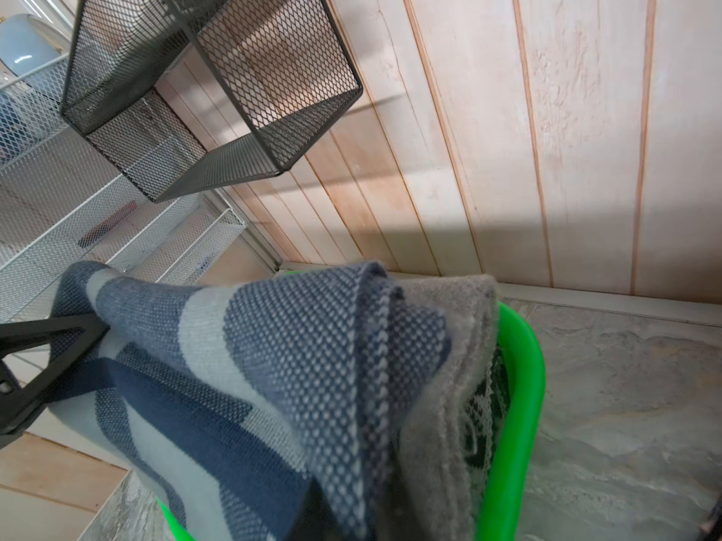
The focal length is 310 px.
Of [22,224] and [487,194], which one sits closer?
[487,194]

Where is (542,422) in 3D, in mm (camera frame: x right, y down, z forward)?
(156, 122, 262)

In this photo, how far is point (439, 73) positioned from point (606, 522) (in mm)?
350

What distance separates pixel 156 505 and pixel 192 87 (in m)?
0.55

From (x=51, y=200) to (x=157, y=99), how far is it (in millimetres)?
194

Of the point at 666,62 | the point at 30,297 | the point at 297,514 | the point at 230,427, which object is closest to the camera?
the point at 297,514

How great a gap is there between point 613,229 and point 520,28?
7.39 inches

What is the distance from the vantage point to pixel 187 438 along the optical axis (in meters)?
0.16

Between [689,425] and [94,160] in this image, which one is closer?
[689,425]

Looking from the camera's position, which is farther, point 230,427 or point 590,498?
point 590,498

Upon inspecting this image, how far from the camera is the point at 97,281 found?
22.7 cm

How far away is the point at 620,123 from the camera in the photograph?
0.744 ft

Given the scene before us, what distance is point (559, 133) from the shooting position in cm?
25.5

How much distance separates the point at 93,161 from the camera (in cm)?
44.7

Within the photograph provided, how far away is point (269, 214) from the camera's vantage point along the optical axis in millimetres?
619

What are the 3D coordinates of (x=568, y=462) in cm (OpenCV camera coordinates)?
(16.2, 13.9, 23.7)

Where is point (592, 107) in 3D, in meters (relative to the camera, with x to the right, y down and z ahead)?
(0.177, -0.116, 0.230)

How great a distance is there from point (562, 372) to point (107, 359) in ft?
1.20

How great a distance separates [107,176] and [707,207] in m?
0.69

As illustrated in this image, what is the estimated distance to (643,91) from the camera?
8.18 inches

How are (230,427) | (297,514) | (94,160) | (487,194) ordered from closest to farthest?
1. (297,514)
2. (230,427)
3. (487,194)
4. (94,160)

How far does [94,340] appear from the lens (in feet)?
0.71

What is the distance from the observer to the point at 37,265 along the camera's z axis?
1.305 ft
